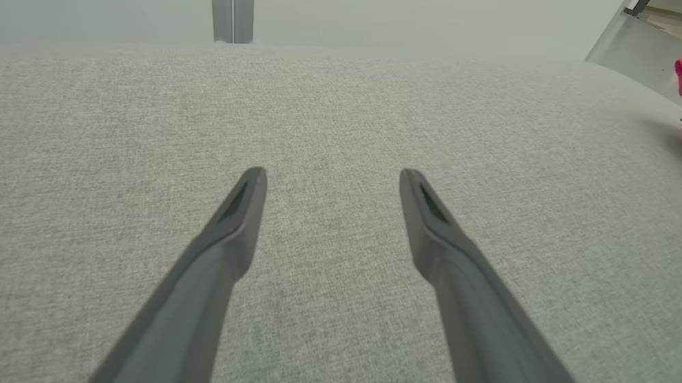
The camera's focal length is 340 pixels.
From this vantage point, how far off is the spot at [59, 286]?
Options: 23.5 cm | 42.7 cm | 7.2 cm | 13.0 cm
13.0 cm
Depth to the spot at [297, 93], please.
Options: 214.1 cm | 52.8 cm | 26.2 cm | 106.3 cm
26.2 cm
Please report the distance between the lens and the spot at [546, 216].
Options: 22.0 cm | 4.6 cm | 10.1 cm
22.0 cm
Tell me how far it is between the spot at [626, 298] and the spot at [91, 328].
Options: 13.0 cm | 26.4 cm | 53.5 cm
26.4 cm
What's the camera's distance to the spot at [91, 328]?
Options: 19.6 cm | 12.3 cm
12.3 cm
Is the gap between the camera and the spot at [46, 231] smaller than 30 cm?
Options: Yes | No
Yes
